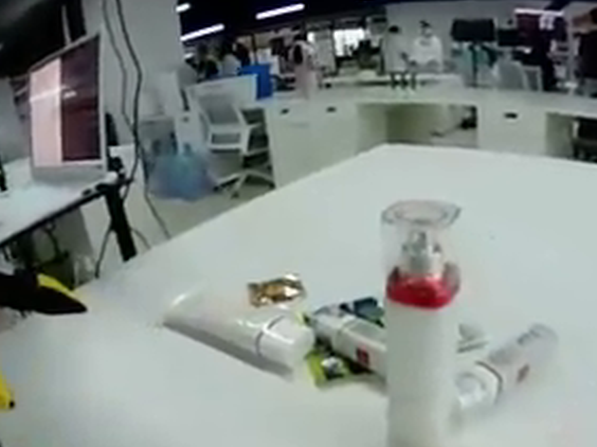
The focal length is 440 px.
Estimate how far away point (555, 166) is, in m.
0.921
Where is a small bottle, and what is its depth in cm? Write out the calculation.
Pixel: (424, 272)
Edges: (387, 330), (456, 328)
Size in pixels = sqrt((456 - 387)^2 + (330 - 328)^2) = 69 px
Real size: about 4.0 cm
Distance from the camera = focal length * real size / size in pixels = 440 * 4.0 / 69 = 25.5 cm
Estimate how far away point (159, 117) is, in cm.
373.9
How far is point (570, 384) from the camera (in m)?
0.322
